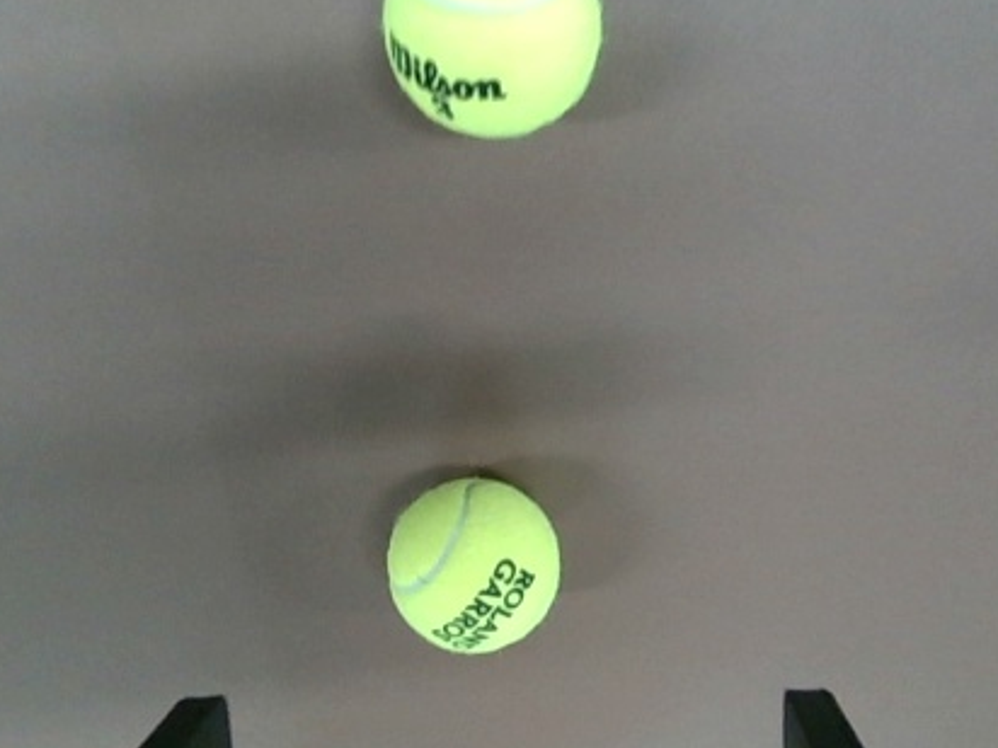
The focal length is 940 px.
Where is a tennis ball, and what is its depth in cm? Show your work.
Location: (492, 10)
Edge pixels: (383, 21), (599, 21)
Apparent size = 599 - 383 = 216 px
Physical size ≈ 6.4 cm
Depth = focal length × physical size / apparent size = 940 × 6.4 / 216 = 27.9 cm
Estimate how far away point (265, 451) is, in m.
0.386
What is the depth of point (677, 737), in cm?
44.4
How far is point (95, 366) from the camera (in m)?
0.371
